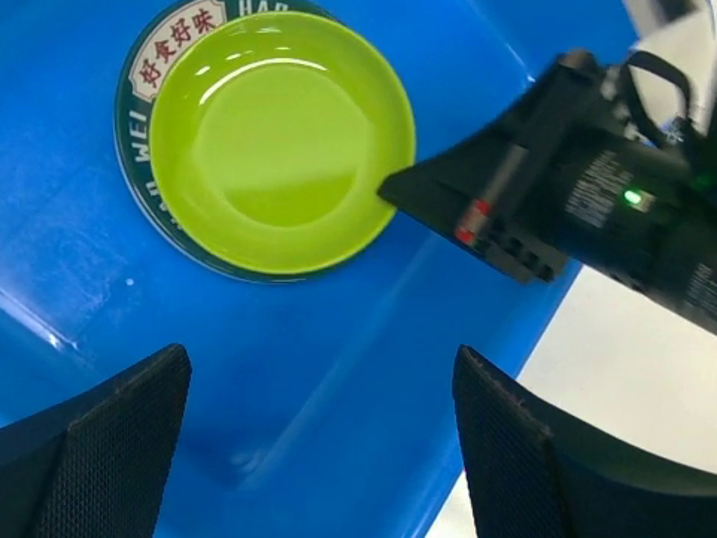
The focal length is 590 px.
The z-distance from the camera to the point at (x=310, y=222) is 0.396 m.
The depth of the point at (x=185, y=63) is 0.365 m.
The segment joining the point at (x=310, y=222) and the point at (x=419, y=324) has a length of 0.101 m.
Of the two, the point at (x=397, y=70) and the point at (x=419, y=324), the farther is the point at (x=397, y=70).
Measured from the camera, the point at (x=203, y=297) is 0.386 m away.
The Euclidean distance from the point at (x=324, y=322) to the point at (x=397, y=70) measures 0.211 m.
Seen from the camera, the point at (x=324, y=322) lies at a depth of 0.420 m.
In the real scene, the point at (x=185, y=63) and the point at (x=270, y=437) are separated by 0.249 m, point to point.
